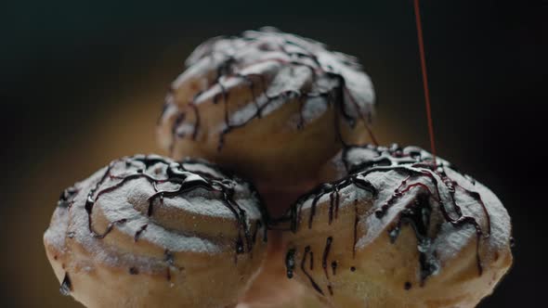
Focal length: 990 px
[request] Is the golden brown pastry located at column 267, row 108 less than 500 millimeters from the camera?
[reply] Yes
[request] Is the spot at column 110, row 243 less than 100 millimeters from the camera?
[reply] No
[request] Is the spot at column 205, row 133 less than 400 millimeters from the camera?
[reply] Yes
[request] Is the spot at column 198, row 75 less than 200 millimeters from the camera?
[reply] No
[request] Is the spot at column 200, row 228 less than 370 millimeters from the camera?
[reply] Yes
